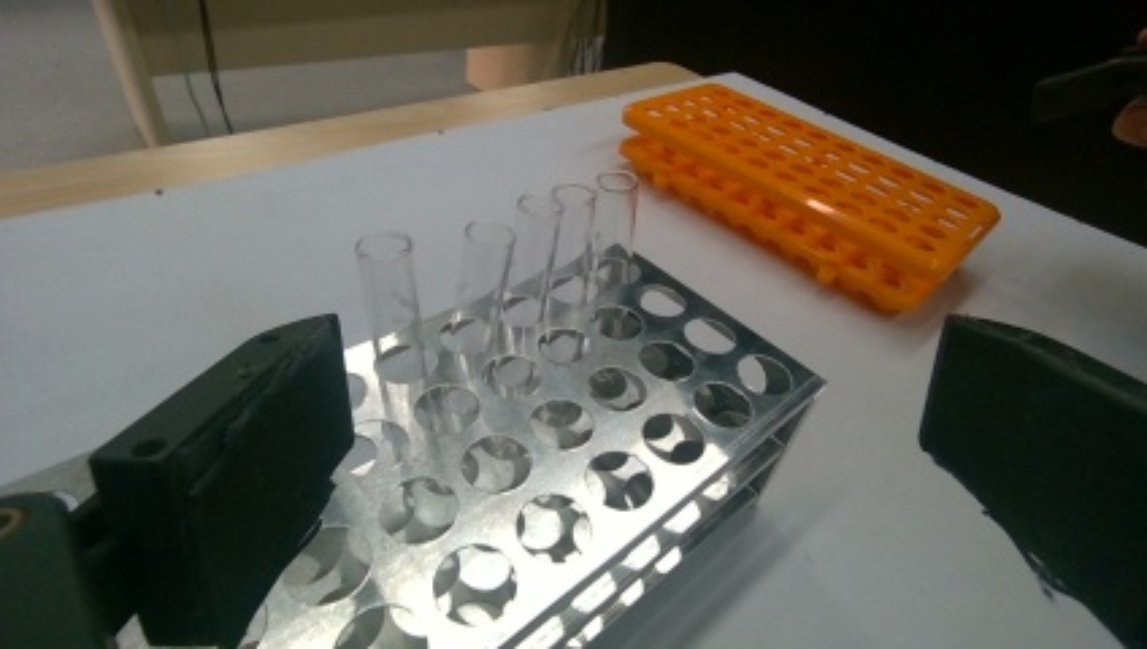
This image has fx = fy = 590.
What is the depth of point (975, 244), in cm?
35.9
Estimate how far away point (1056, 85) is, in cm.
34.1
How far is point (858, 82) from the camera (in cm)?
115.0
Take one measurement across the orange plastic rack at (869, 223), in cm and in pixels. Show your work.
True size ≈ 23.6 cm
Opposite edges: (624, 119), (956, 265)
Size in the image = sqrt((956 - 624)^2 + (265 - 119)^2) = 363 px
